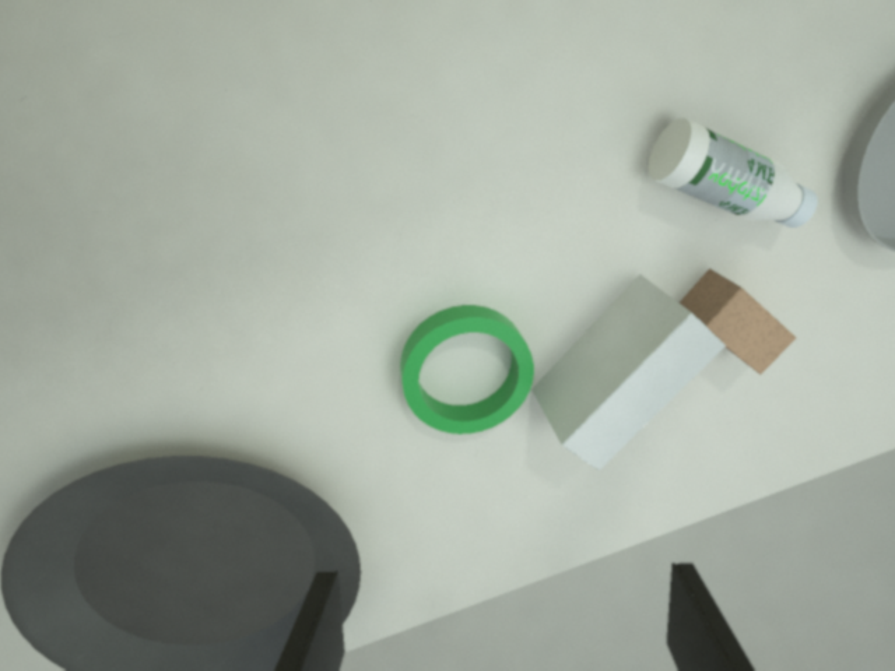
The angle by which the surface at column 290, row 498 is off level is 28°.
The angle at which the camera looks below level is 63°.
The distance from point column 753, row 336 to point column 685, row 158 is 15.6 centimeters.
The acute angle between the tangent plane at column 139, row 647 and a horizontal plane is 27°.
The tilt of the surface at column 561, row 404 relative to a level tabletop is 90°.
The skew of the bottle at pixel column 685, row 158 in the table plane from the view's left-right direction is 20°.
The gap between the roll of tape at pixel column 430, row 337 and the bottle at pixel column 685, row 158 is 14.2 centimeters.
